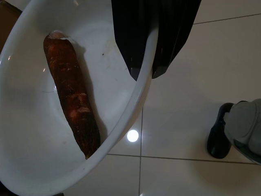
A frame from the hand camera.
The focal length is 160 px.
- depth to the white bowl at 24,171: 120 millimetres.
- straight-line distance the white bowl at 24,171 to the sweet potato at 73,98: 66 millimetres.
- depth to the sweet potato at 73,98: 122 millimetres.
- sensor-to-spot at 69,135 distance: 142 millimetres.
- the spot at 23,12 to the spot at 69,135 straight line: 123 millimetres.
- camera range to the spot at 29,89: 169 millimetres.
